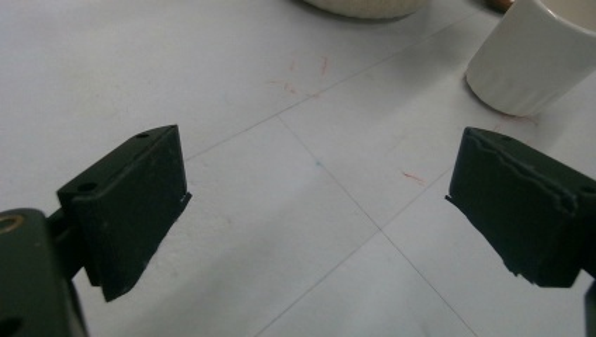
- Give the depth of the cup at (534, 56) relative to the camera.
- Around 18.1 cm.
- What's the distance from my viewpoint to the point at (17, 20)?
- Close to 20.1 cm.
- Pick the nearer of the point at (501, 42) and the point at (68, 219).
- The closer one is the point at (68, 219).
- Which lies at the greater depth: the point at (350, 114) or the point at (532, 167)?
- The farther one is the point at (350, 114).
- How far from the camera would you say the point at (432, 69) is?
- Somewhere near 23.8 cm.
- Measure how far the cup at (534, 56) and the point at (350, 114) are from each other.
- Straight line: 11.3 cm.
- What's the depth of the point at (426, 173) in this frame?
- I'd estimate 18.6 cm.
